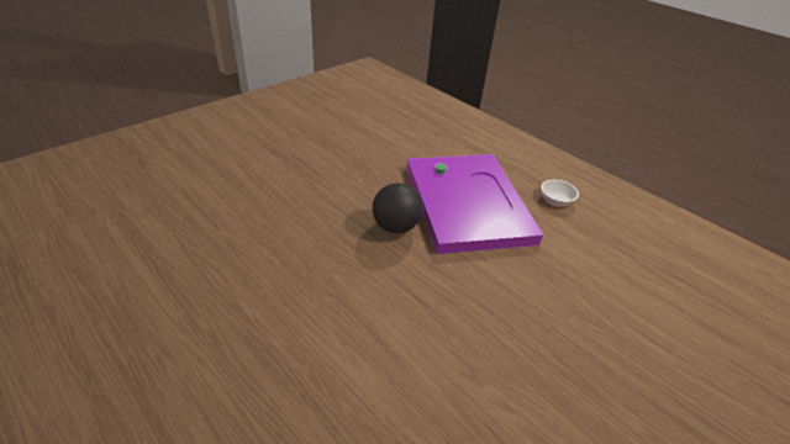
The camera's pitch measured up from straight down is 50°.
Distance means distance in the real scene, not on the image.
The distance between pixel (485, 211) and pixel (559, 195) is 143 mm.
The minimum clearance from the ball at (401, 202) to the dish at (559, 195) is 196 mm.
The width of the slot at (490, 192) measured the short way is 41 mm.
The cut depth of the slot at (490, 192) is 3 mm.
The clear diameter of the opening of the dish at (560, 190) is 50 mm.
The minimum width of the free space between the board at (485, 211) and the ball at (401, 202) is 12 mm.
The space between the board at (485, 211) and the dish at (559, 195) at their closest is 41 mm.
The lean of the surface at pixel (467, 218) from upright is 90°.
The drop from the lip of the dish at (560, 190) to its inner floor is 14 mm.
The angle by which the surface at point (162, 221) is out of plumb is 90°.
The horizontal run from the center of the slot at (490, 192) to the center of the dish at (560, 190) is 107 mm.
